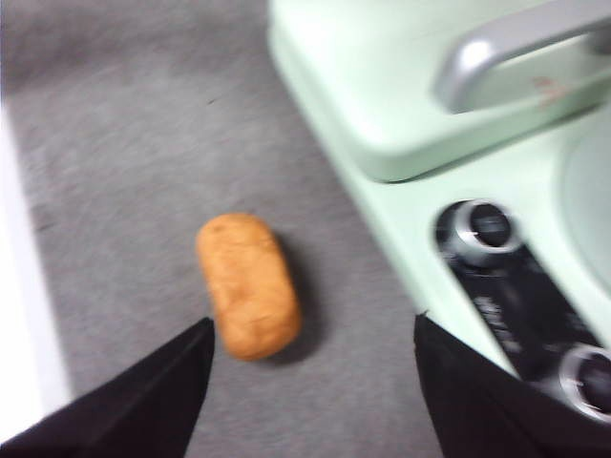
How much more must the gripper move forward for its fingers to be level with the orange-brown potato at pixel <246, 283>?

4.3 inches

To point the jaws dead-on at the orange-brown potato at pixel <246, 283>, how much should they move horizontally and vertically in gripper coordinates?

left: 1.5 inches, then down: 1.7 inches

